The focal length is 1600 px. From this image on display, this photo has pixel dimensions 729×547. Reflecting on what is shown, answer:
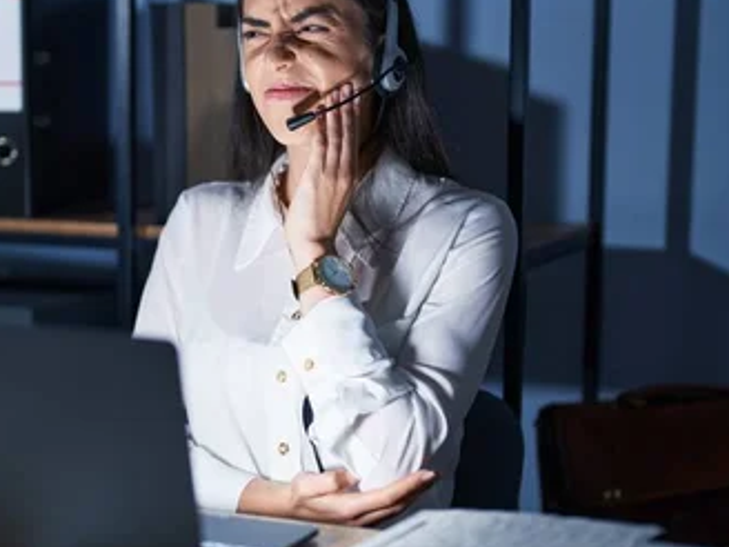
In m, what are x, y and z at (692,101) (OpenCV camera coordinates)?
(0.48, -0.25, 2.38)

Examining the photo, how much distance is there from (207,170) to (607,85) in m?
0.61

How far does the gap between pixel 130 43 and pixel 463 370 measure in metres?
0.83

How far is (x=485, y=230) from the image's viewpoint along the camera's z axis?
181cm

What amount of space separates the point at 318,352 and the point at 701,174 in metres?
0.94

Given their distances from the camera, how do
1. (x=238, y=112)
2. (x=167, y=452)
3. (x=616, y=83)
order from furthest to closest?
(x=616, y=83)
(x=238, y=112)
(x=167, y=452)

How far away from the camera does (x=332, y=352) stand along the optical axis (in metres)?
1.64

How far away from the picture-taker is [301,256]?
1748mm

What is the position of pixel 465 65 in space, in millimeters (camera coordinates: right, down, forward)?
(155, -320, 2481)

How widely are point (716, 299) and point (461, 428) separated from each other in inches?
32.6

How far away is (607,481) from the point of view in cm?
217

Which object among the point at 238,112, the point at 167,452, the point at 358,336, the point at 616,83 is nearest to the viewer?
the point at 167,452

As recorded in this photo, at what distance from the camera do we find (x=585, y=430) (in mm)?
2192

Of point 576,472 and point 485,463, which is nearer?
point 485,463

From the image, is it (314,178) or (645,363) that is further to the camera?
(645,363)

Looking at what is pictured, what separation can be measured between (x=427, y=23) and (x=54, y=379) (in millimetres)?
1588

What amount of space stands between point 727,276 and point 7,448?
157 cm

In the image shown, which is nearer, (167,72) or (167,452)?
(167,452)

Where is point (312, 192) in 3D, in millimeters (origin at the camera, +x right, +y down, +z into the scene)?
(-59, -91, 1795)

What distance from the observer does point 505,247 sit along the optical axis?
181cm

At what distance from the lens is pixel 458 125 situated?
2.49 meters

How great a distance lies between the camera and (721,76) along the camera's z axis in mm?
2363

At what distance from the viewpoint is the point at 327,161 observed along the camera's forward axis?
5.95 ft
